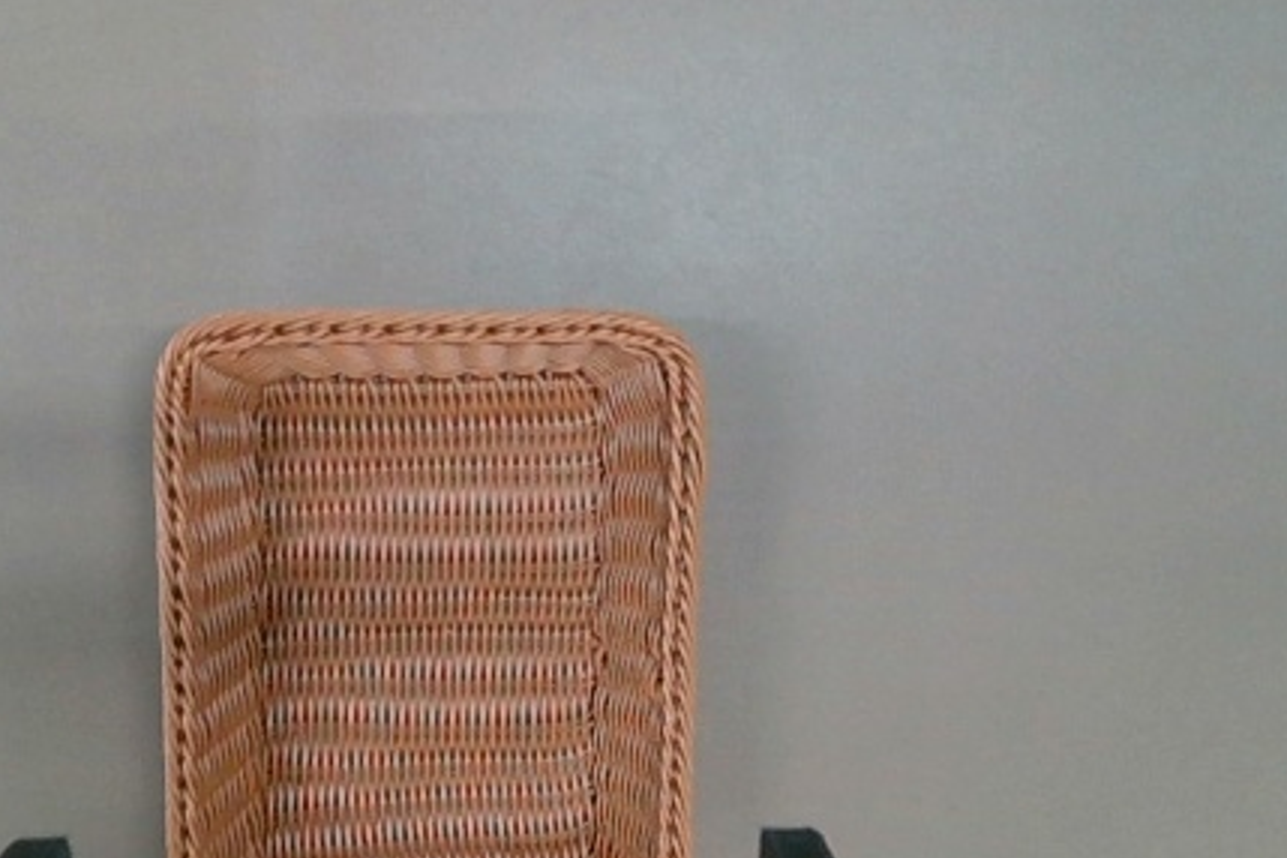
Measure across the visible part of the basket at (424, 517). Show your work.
Physical size ≈ 24.0 cm
Edge pixels: (166, 669), (691, 669)
Size in the image = 691 − 166 = 525 px
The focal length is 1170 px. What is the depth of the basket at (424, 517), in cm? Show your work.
Distance from the camera = focal length × physical size ÷ size in the image = 1170 × 24.0 ÷ 525 = 53.5 cm
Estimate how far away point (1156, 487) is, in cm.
59.3
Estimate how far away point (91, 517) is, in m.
0.58
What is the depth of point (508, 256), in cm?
57.0
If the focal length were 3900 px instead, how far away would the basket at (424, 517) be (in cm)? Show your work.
Distance from the camera = focal length × physical size ÷ size in the image = 3900 × 24.0 ÷ 525 = 178.3 cm
